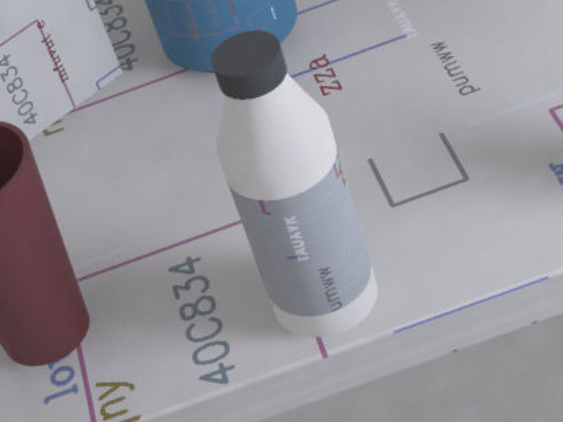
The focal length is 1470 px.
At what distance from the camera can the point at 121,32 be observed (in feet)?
3.023

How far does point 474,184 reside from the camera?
746 millimetres

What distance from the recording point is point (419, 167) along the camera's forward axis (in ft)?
2.508

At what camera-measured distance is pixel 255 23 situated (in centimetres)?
84.1

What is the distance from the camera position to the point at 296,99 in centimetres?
62.3

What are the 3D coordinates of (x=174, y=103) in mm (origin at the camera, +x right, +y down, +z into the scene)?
(-62, -63, 854)

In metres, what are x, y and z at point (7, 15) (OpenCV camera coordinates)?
(-0.154, -0.110, 0.815)

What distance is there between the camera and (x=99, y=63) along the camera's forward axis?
87.3 cm

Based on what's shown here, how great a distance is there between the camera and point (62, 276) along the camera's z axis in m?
0.703

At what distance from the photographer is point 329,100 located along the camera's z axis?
822 mm

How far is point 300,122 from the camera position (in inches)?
24.54
